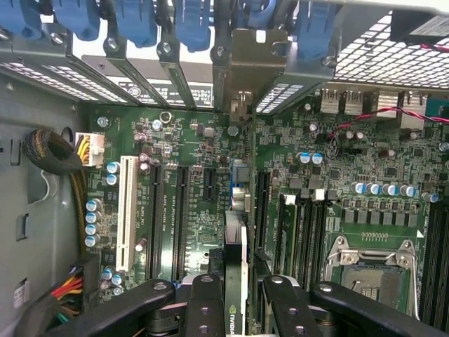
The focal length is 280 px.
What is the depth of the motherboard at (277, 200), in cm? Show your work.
Actual size ≈ 27.2 cm
Edges: (88, 193), (429, 207)
Size in the image = √((429 − 88)² + (207 − 193)²) = 341 px
Distance from the camera = focal length × actual size ÷ size in the image = 280 × 27.2 ÷ 341 = 22.3 cm
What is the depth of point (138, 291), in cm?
9.2
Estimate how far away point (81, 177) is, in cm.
20.3
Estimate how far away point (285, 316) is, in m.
0.08
